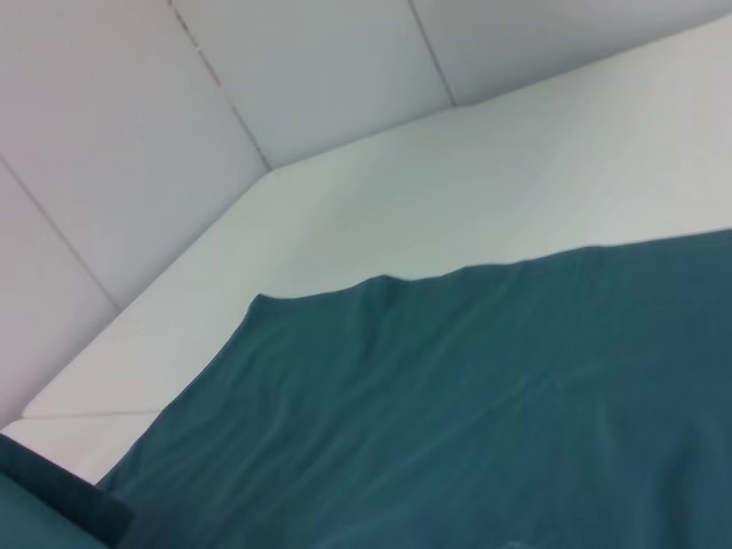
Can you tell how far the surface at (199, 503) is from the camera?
That's 0.49 meters.

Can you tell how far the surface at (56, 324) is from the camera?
That's 0.90 meters.

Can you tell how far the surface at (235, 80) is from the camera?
That's 1.11 meters.

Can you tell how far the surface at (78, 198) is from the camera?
That's 0.93 meters.

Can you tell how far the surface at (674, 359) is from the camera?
That's 0.39 meters.

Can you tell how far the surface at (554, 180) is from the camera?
That's 0.65 meters.

